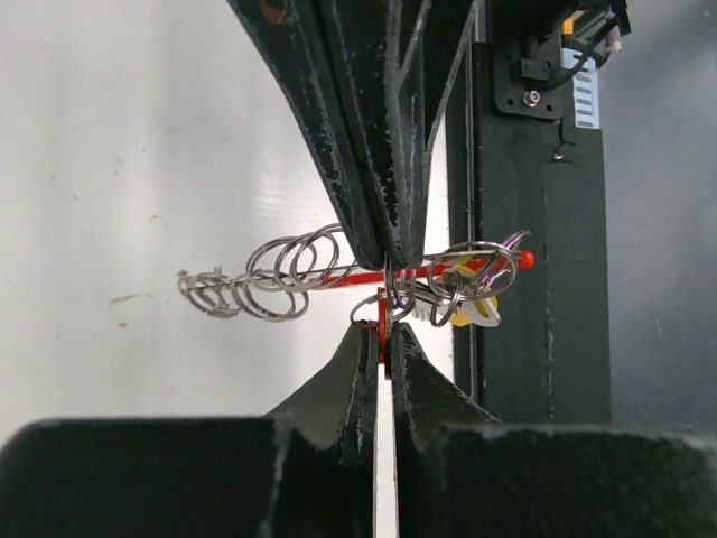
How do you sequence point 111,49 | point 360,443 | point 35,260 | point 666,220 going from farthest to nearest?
point 666,220
point 111,49
point 35,260
point 360,443

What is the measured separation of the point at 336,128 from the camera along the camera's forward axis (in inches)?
3.47

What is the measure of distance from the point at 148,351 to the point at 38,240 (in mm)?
95

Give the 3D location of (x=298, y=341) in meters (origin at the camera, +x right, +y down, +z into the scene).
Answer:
(-0.042, 0.051, 0.350)

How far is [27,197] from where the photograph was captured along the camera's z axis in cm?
31.3

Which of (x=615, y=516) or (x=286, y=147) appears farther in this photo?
(x=286, y=147)

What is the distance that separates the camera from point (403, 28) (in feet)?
0.283

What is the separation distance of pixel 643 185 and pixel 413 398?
457mm

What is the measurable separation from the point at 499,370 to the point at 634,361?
0.472 ft

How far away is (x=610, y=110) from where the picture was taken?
17.38 inches

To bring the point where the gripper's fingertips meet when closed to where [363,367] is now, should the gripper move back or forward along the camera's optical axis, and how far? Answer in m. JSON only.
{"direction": "back", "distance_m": 0.046}

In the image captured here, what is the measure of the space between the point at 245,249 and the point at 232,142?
2.97 inches

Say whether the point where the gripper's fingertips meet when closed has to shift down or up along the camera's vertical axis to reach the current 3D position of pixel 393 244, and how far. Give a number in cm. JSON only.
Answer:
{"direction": "up", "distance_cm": 2.5}

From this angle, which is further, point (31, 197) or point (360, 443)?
point (31, 197)

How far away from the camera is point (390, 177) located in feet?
0.305

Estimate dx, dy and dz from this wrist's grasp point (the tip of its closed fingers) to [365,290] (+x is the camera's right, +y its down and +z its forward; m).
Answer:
(-0.003, -0.003, 0.218)

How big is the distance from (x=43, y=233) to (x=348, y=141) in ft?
0.970

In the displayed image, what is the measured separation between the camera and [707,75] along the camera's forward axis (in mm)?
479

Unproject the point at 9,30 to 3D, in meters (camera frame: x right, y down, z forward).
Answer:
(-0.217, -0.148, 0.317)

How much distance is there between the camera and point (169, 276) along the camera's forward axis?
331 millimetres

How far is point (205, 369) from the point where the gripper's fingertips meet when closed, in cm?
22.0

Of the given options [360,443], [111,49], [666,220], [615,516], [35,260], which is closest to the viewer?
[615,516]

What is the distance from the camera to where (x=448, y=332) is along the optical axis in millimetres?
381

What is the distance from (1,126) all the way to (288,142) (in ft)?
0.573

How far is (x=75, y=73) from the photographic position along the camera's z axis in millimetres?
325

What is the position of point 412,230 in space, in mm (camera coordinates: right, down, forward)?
(12, -8, 106)

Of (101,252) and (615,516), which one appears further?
(101,252)
